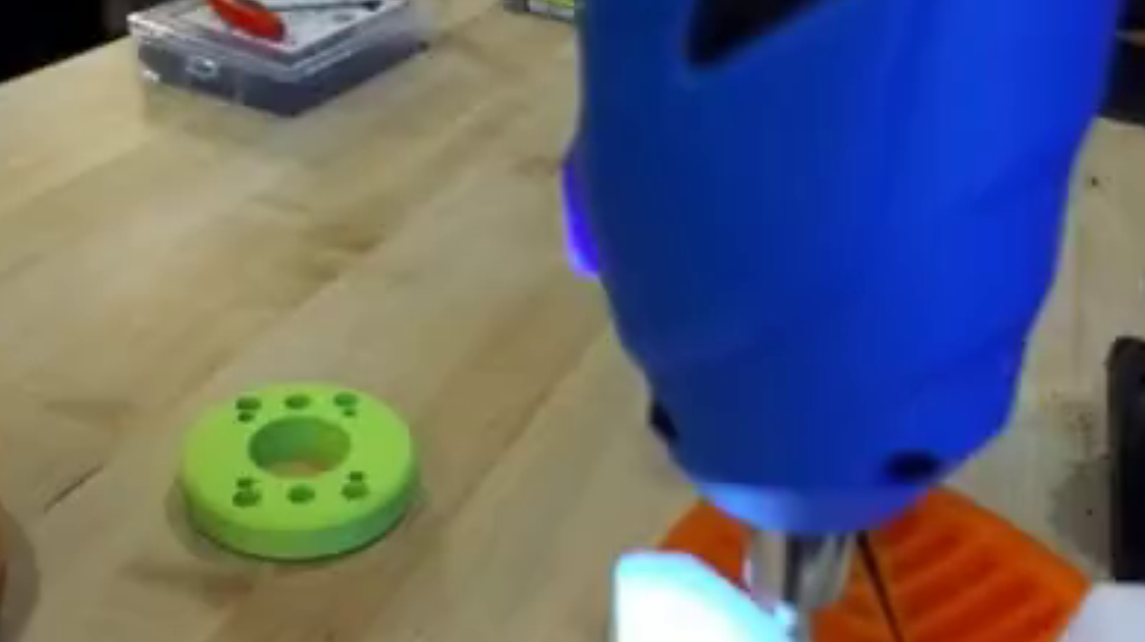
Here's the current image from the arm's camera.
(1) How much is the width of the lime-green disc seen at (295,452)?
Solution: 0.085 m.
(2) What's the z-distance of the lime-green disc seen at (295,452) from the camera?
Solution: 0.426 m.
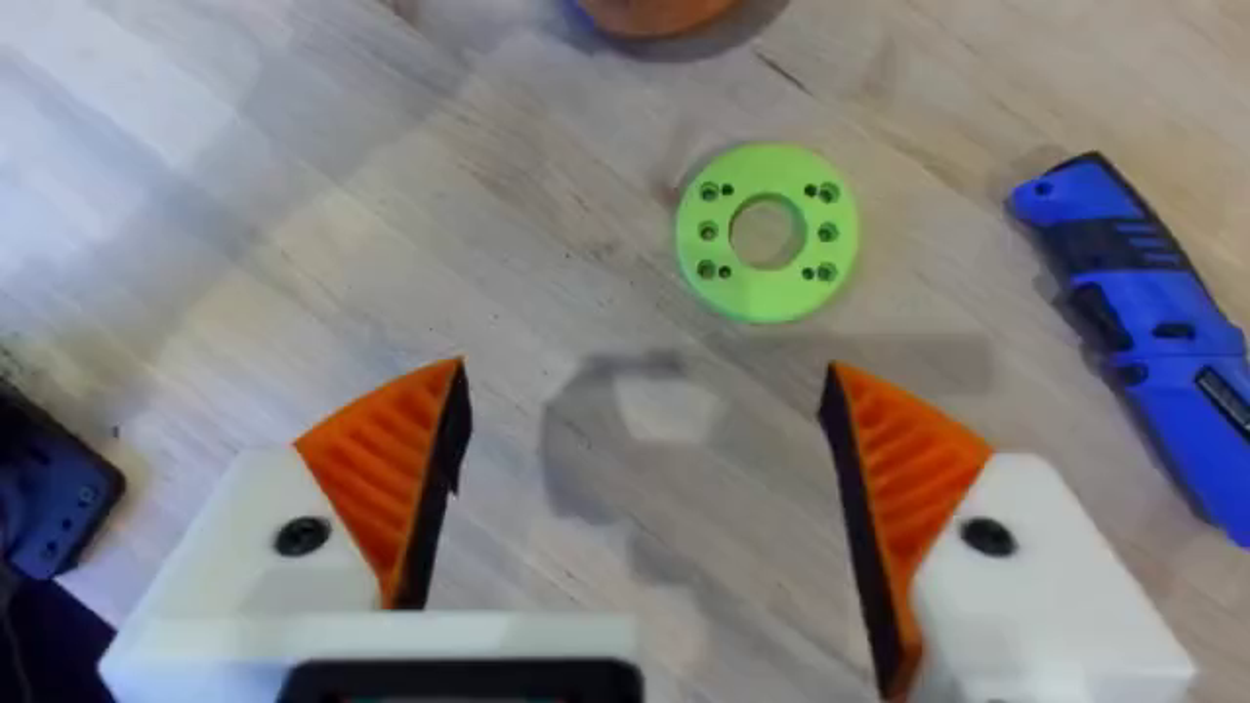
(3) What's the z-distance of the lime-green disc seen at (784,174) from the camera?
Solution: 0.348 m.
